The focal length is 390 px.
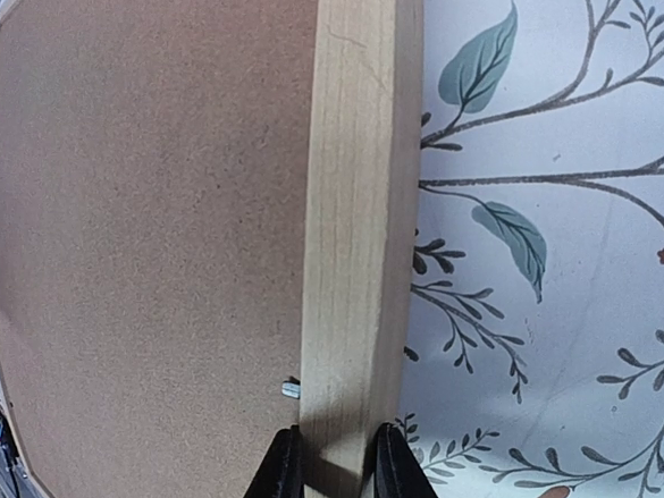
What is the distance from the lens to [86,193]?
155mm

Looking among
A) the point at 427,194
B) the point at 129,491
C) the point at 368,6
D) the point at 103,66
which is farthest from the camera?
the point at 129,491

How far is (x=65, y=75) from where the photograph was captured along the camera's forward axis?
16.0 cm

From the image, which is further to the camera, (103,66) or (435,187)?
(103,66)

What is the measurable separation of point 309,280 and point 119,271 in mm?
106

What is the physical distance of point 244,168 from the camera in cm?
11.6

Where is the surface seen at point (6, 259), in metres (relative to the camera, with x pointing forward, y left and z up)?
(0.213, 0.238, -0.008)

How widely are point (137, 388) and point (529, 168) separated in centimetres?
17.3

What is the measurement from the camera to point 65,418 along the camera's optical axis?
19.9 centimetres

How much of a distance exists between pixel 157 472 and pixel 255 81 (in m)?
0.18

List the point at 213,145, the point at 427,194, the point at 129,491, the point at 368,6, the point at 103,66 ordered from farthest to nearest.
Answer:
the point at 129,491, the point at 103,66, the point at 213,145, the point at 427,194, the point at 368,6

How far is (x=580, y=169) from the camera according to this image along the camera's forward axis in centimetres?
7.7

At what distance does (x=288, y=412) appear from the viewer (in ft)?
0.38

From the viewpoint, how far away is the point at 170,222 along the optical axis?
5.19 inches

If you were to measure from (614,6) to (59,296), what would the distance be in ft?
0.86

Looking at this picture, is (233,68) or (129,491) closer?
(233,68)

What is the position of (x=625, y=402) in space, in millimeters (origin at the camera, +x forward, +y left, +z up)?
(75, -76, -40)

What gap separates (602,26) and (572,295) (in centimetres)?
6.8

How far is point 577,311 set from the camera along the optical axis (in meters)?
0.08

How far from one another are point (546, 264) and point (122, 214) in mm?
152

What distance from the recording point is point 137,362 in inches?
5.89

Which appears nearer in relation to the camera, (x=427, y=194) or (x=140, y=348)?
(x=427, y=194)

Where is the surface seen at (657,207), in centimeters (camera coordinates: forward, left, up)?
(6.9, -7.7, 1.0)
